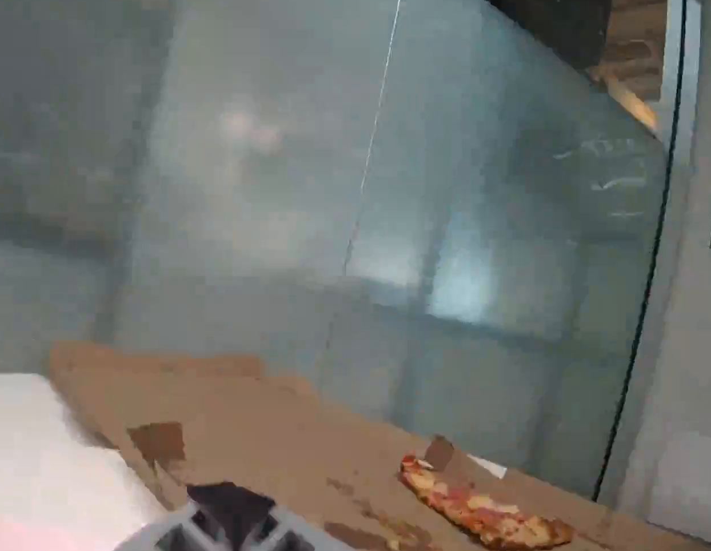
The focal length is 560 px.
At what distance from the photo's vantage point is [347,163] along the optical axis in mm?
1174

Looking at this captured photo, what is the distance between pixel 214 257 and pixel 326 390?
39.0 centimetres

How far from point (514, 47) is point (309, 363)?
93.5 centimetres

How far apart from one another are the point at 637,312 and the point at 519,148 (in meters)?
0.823

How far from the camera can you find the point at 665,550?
0.512m

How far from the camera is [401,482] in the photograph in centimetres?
61.2

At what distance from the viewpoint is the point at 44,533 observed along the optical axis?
0.265 metres

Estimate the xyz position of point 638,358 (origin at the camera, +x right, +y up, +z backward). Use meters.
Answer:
(0.955, -0.265, -1.938)

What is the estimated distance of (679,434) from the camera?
1.817 metres

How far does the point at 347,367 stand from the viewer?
1220 mm

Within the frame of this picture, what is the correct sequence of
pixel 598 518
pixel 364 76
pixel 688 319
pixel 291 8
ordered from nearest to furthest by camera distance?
pixel 598 518, pixel 291 8, pixel 364 76, pixel 688 319

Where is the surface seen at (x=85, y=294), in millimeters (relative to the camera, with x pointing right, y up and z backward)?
(-442, -22, -865)

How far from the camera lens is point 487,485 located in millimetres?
656

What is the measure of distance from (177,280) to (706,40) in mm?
2140

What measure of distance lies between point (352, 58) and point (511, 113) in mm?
494

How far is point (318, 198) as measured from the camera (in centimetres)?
113.6

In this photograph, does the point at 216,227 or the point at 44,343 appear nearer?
the point at 44,343

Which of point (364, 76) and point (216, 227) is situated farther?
point (364, 76)

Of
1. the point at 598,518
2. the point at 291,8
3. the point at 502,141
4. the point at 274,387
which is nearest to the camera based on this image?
the point at 598,518

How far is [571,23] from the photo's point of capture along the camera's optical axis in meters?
1.713

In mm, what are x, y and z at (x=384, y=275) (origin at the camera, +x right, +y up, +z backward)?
(70, 4, -1260)

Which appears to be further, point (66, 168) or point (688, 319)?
point (688, 319)

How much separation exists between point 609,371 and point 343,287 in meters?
1.126
